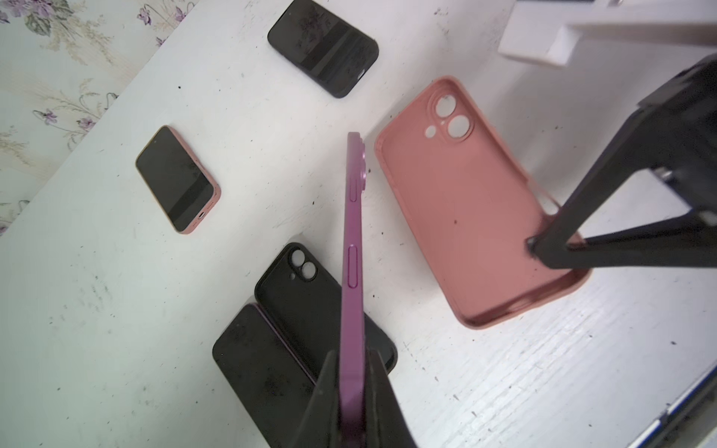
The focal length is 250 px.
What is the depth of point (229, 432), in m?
0.256
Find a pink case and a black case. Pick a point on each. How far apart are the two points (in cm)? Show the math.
Pink case: pixel (459, 182), depth: about 16.8 cm
Black case: pixel (300, 304), depth: about 25.8 cm
Difference across the image: about 16.3 cm
Depth difference = 25.8 - 16.8 = 9.0 cm
Distance = sqrt(difference across the image^2 + depth difference^2) = sqrt(16.3^2 + 9.0^2) = 18.6 cm
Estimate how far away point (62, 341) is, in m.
0.346
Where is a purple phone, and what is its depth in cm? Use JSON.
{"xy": [352, 350], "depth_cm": 7.6}
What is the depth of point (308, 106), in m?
0.308
